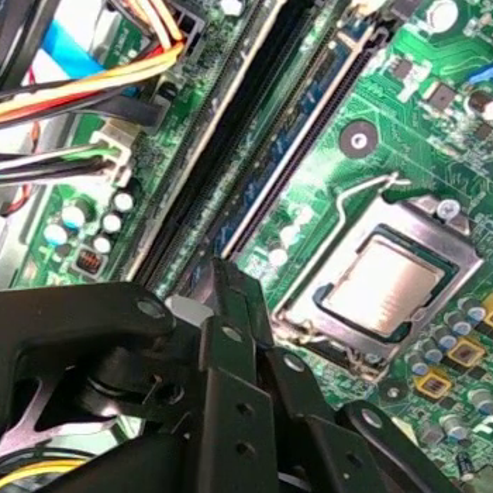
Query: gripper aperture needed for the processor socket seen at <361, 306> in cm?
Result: 6.6 centimeters
